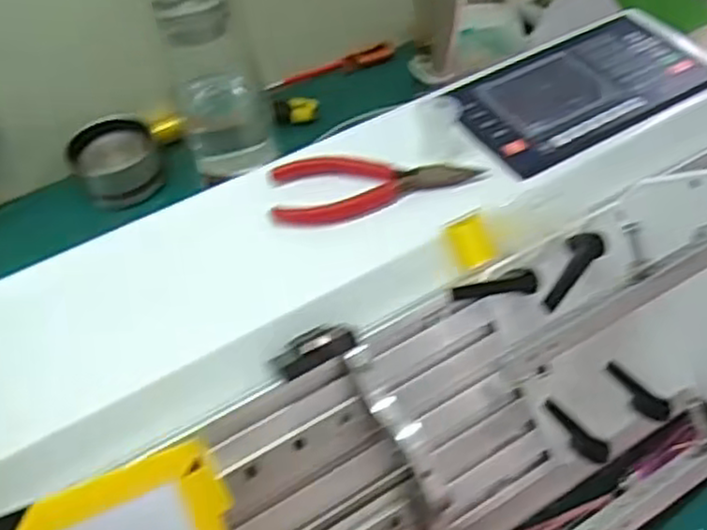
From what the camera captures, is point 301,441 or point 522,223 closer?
point 301,441

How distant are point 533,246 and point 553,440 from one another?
4.25 inches

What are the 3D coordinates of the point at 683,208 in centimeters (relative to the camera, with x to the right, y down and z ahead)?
(18.5, -3.2, 39.2)

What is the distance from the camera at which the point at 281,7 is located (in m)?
0.749

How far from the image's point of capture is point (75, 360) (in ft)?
1.390

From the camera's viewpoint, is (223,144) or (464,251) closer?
(464,251)

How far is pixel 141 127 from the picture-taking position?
0.642 m

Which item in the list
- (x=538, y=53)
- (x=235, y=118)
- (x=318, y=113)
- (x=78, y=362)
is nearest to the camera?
(x=78, y=362)

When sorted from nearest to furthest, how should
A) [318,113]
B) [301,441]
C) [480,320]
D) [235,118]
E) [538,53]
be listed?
[301,441] < [480,320] < [538,53] < [235,118] < [318,113]

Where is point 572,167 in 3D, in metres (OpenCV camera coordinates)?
(0.130, -0.058, 0.418)

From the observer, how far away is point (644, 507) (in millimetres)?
295

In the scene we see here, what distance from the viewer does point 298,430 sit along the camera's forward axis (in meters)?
0.347

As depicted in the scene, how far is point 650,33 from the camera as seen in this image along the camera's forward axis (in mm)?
498

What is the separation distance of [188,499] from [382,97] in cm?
50.6

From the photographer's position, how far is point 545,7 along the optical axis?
0.738 metres

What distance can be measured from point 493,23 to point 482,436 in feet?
1.641

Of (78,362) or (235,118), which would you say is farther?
(235,118)

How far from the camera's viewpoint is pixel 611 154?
42.8 centimetres

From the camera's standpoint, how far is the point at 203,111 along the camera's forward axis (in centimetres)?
60.7

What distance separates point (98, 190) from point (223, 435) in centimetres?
37.9

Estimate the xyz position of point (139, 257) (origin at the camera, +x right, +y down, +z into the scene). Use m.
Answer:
(-0.129, -0.004, 0.444)

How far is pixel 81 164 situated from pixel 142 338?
0.256 meters

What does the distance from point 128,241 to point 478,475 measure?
245 mm
